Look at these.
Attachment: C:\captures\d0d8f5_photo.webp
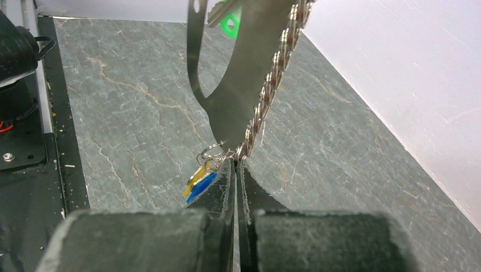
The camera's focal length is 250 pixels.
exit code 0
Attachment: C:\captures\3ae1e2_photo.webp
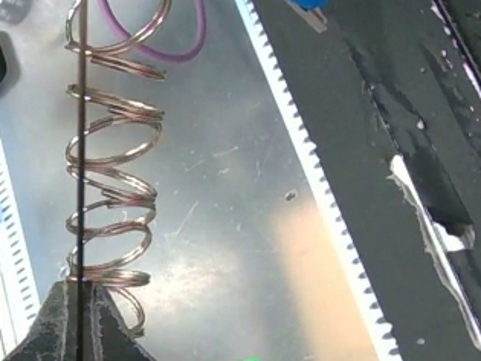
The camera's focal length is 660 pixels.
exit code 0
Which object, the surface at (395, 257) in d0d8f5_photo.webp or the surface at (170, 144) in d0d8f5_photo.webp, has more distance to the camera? That would be the surface at (170, 144) in d0d8f5_photo.webp.
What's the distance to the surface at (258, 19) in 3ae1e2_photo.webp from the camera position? That's 55.6 cm.
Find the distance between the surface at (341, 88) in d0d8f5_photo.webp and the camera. 70.2 cm from the camera.
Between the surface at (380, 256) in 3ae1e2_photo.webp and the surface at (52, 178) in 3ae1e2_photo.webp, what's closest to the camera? Going with the surface at (380, 256) in 3ae1e2_photo.webp.
